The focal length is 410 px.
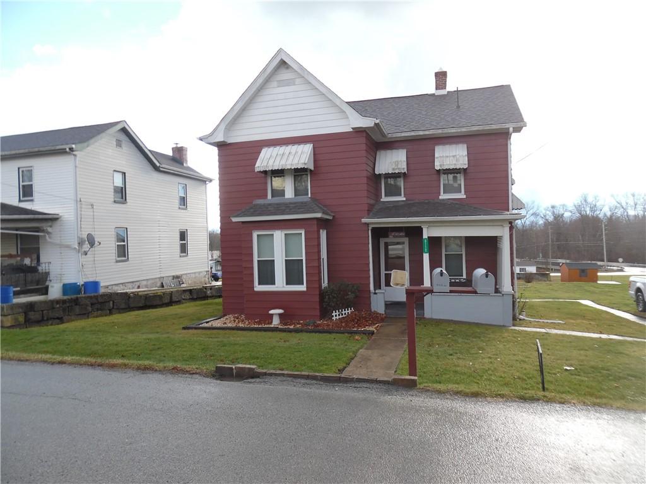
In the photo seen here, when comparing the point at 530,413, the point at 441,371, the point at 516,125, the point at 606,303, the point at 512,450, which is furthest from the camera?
the point at 606,303

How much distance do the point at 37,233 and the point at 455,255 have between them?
1665cm

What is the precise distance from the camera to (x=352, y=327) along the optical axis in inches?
440

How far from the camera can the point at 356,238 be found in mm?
12766

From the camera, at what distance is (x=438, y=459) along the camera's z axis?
4102mm

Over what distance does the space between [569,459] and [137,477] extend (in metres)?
4.22

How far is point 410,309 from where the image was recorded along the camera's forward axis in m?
6.89

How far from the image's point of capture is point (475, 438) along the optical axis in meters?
4.52

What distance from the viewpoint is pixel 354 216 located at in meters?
12.8

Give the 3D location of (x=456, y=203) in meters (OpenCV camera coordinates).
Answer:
(4.32, -1.26, 13.27)

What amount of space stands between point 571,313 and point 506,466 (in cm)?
1214

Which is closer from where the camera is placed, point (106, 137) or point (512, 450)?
point (512, 450)

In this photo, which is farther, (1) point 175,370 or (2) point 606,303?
(2) point 606,303

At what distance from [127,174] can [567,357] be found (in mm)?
20614

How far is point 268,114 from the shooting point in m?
13.4

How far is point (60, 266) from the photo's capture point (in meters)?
17.9

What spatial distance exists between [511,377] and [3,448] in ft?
22.7

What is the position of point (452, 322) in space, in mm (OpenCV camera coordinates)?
(3696, 2293, 11672)

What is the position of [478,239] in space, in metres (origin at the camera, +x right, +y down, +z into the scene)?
(5.14, -0.07, 13.54)

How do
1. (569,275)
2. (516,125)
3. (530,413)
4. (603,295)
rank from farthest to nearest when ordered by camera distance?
(569,275) > (603,295) > (516,125) > (530,413)

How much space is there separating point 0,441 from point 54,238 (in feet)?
51.7

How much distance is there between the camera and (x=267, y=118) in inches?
529

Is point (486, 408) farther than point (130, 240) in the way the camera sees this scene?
No
